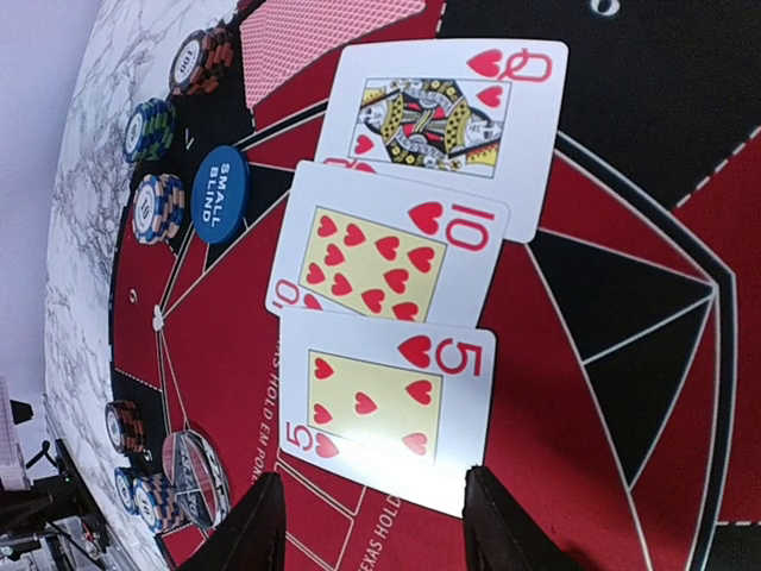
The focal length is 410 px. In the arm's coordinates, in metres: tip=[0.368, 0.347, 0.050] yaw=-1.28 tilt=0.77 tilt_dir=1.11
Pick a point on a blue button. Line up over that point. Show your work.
Blue button: at (220, 184)
Going straight down, the gripper lands at: (439, 447)
Gap right in the picture ≈ -0.110 m
Gap up in the picture ≈ 0.103 m
Picture right, in the arm's axes = (cos(yaw), sin(yaw)) = (cos(-1.28), sin(-1.28)) = (0.287, -0.958)
Picture up, in the arm's axes = (-sin(yaw), cos(yaw)) = (0.958, 0.287)
Move = gap right * picture right + gap up * picture up = -0.110 * (0.287, -0.958) + 0.103 * (0.958, 0.287) = (0.067, 0.135) m
New position = tip + move = (0.368, 0.347) + (0.067, 0.135) = (0.435, 0.482) m
Length of the move = sqrt(0.067^2 + 0.135^2) = 0.151 m
Lined up to begin with (within 0.02 m)? 0.151 >= 0.02, so no
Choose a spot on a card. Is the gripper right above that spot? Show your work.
Card: at (453, 113)
Going straight down, the gripper lands at: (439, 447)
Gap right in the picture ≈ 0.008 m
Gap up in the picture ≈ 0.106 m
Picture right, in the arm's axes = (cos(yaw), sin(yaw)) = (cos(-1.28), sin(-1.28)) = (0.287, -0.958)
Picture up, in the arm's axes = (-sin(yaw), cos(yaw)) = (0.958, 0.287)
Move = gap right * picture right + gap up * picture up = 0.008 * (0.287, -0.958) + 0.106 * (0.958, 0.287) = (0.104, 0.023) m
New position = tip + move = (0.368, 0.347) + (0.104, 0.023) = (0.472, 0.370) m
Length of the move = sqrt(0.104^2 + 0.023^2) = 0.107 m
Lined up (within 0.02 m)? 0.107 >= 0.02, so no
